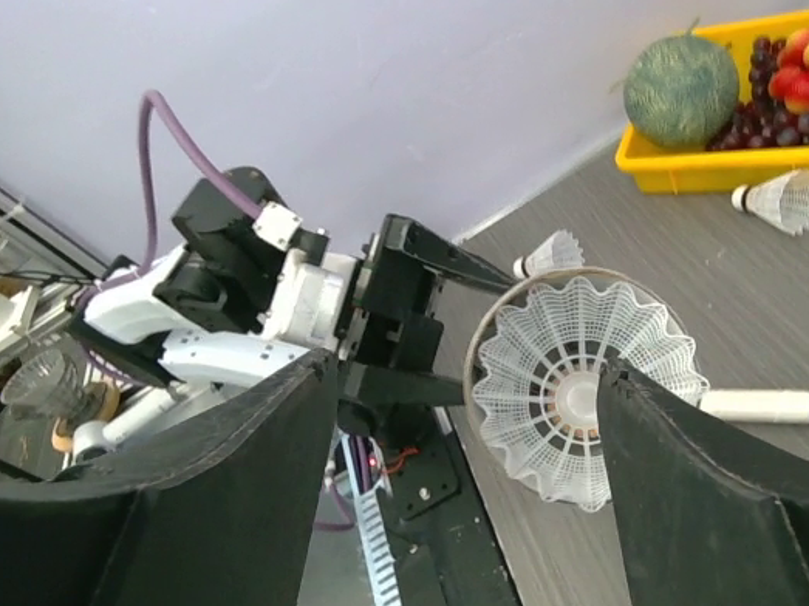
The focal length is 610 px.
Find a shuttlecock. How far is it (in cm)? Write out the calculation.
Location: (785, 201)
Edges: (771, 180), (787, 234)
Span in the image = √((787 - 771)² + (234 - 180)²) = 56 px
Actual span ≈ 5.5 cm
Depth = focal length × actual span / span in the image = 610 × 5.5 / 56 = 59.9 cm
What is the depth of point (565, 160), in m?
0.890
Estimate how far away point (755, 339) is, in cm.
55.4
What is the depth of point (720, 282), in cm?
60.7
